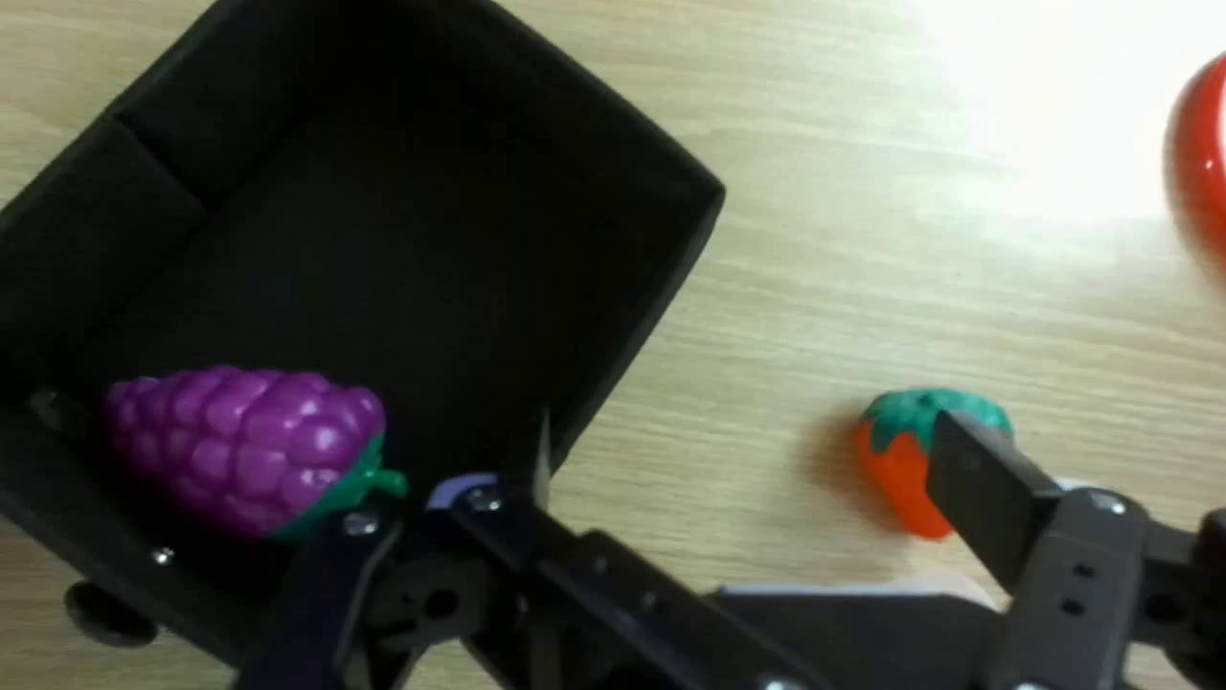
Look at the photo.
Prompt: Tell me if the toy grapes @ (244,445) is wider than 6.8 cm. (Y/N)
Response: N.

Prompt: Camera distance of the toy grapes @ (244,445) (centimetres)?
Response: It's about 17.7 cm away.

